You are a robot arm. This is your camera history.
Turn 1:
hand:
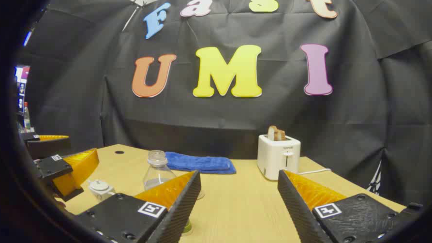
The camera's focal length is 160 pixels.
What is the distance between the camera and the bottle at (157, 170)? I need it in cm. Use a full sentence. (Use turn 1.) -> The range from the camera to the bottle at (157, 170) is 21.0 cm.
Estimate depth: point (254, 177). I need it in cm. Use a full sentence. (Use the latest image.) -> From the lens, point (254, 177) is about 53.9 cm away.
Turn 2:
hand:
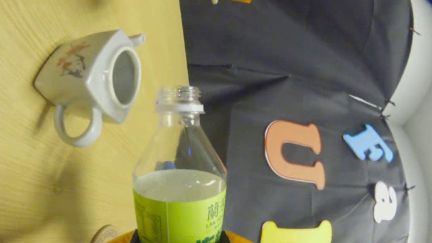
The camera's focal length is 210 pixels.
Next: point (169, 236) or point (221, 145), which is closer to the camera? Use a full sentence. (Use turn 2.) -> Between point (221, 145) and point (169, 236), the nearer to the camera turns out to be point (169, 236).
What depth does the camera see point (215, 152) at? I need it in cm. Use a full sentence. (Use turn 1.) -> The z-distance from the camera to point (215, 152) is 79.3 cm.
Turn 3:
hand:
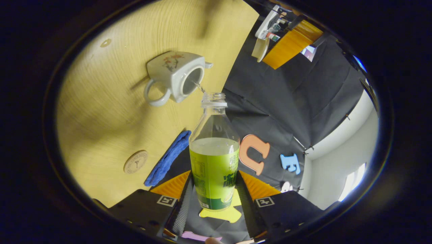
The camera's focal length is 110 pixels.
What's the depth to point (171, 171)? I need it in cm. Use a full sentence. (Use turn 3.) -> Relative to the camera, point (171, 171) sits at a depth of 52.9 cm.
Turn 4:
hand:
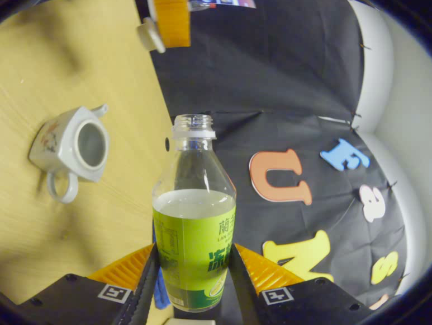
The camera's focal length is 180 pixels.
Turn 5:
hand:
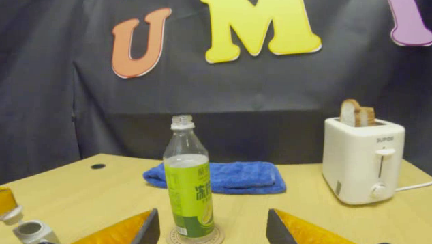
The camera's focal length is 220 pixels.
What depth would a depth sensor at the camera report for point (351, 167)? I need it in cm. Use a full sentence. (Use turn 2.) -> Measured from the camera, point (351, 167) is 81.3 cm away.
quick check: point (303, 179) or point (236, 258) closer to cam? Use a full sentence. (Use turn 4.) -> Of point (303, 179) and point (236, 258), nearest the camera position is point (236, 258).
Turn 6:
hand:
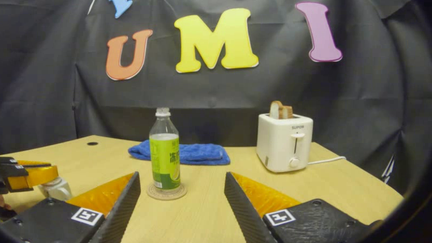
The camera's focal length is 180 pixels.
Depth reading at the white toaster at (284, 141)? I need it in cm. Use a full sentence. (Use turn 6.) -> Seen from the camera, the white toaster at (284, 141) lies at a depth of 41.6 cm.
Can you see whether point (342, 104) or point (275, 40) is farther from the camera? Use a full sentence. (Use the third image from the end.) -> Of the pair point (342, 104) and point (275, 40), the one farther out is point (342, 104).
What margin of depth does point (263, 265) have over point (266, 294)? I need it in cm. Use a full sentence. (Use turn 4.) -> Behind point (266, 294), at a greater camera distance, sits point (263, 265), by 3.7 cm.
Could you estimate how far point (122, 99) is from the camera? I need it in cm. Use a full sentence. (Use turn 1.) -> In camera coordinates, point (122, 99) has a depth of 93.8 cm.
